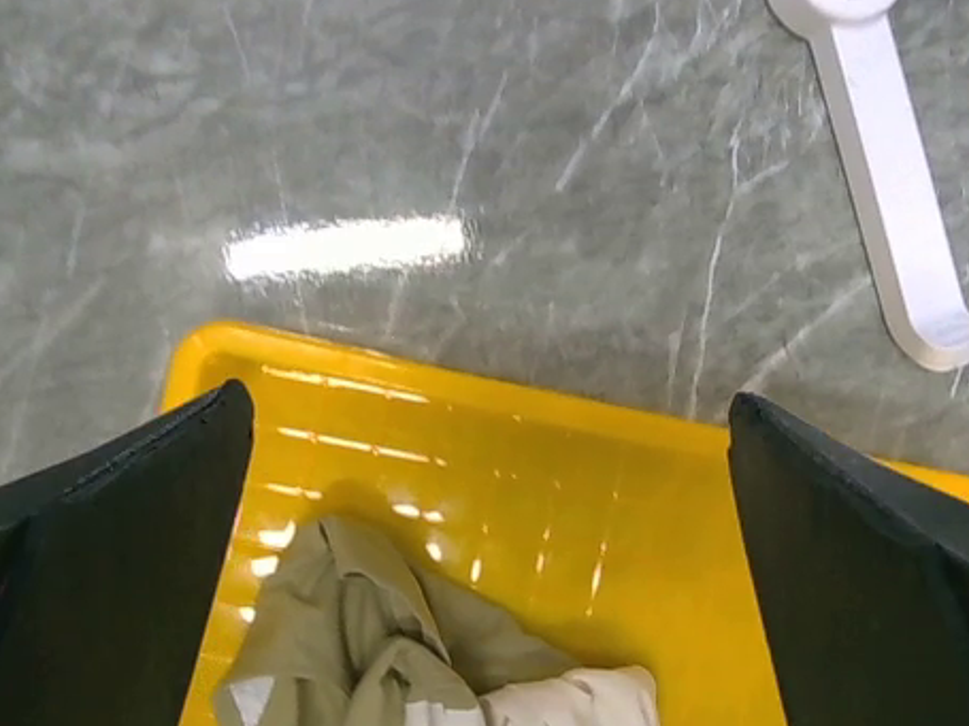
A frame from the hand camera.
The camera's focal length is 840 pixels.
Euclidean distance, fingertips → the fabric at x=365, y=654?
Answer: Close to 25 centimeters.
